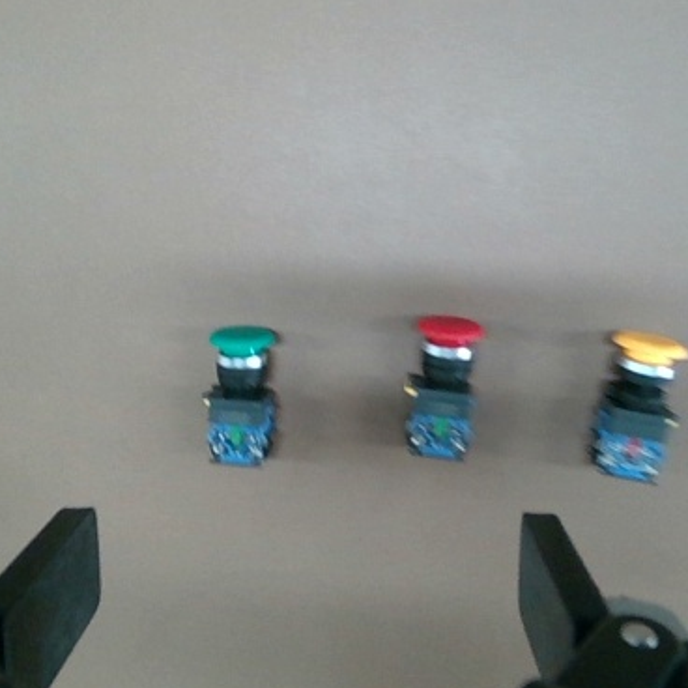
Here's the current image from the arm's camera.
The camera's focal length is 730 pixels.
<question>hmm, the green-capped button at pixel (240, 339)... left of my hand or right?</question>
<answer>left</answer>
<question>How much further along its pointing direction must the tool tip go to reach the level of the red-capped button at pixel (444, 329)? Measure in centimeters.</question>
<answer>about 24.6 centimeters</answer>
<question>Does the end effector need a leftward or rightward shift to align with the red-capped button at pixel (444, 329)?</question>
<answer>right</answer>
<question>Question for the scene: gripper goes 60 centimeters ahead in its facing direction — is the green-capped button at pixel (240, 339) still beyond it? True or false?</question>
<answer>false</answer>
